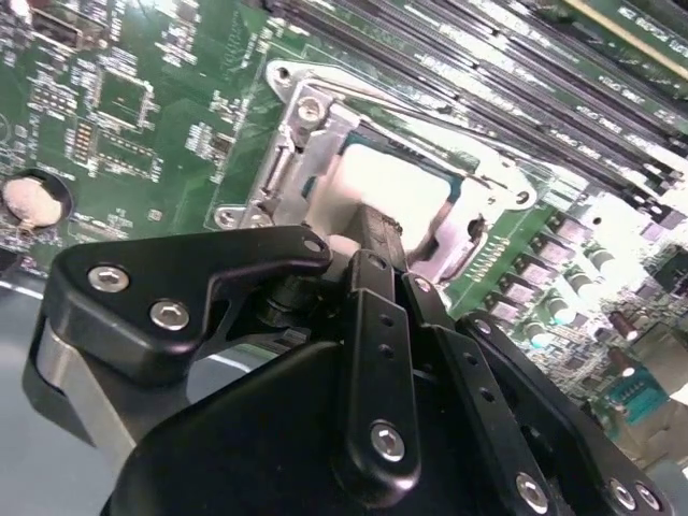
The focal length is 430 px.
- What's the length of the vector from pixel [613, 172] to the silvery metal-framed socket @ [291, 145] in centimeters?
= 11.2
- Which has the larger distance to the camera, the cpu @ [393, 185] or pixel [355, 325]?
= cpu @ [393, 185]
- What's the camera depth reading for the green motherboard @ [141, 106] in centimeters?
= 14.3
